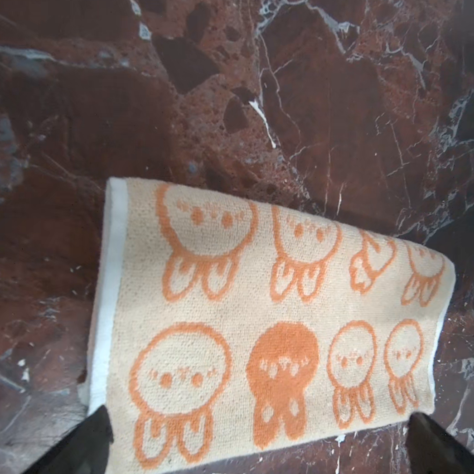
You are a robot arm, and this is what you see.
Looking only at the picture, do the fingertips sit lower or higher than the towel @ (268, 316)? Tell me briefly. The fingertips are lower in the picture.
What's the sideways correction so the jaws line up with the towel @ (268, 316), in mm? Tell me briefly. Just about 8 millimeters to the right.
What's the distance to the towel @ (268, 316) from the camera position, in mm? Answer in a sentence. That's 170 millimeters.
